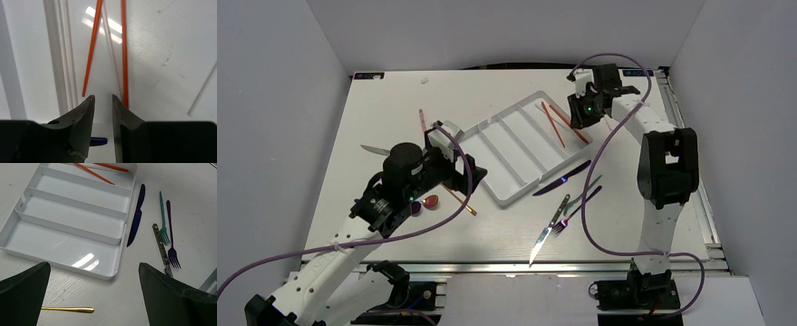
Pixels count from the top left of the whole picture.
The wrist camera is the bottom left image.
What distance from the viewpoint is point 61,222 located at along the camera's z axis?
41.4cm

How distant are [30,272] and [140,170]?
519 millimetres

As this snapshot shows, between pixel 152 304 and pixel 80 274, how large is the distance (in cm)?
27.8

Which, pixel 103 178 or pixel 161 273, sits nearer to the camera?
pixel 161 273

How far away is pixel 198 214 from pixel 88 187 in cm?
33.5

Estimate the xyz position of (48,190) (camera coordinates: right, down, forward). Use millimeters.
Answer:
(-167, -150, 447)

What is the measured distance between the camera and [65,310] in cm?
33.9

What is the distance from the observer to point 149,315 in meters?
0.12

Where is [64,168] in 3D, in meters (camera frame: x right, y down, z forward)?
(-0.133, -0.228, 0.488)

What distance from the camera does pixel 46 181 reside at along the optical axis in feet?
1.50

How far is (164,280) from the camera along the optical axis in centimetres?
10.0

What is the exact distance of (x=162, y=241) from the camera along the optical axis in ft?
1.44

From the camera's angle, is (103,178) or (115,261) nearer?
(115,261)

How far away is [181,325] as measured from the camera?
0.243ft

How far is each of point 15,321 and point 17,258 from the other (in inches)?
12.51

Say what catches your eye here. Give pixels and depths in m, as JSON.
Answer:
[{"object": "purple fork", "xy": [172, 253], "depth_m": 0.431}, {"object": "blue knife", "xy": [136, 215], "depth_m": 0.460}, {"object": "teal fork", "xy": [162, 219], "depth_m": 0.468}]

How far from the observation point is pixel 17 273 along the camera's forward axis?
352mm

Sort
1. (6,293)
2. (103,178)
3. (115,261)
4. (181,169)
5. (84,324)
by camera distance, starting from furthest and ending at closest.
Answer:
(181,169) → (103,178) → (115,261) → (84,324) → (6,293)
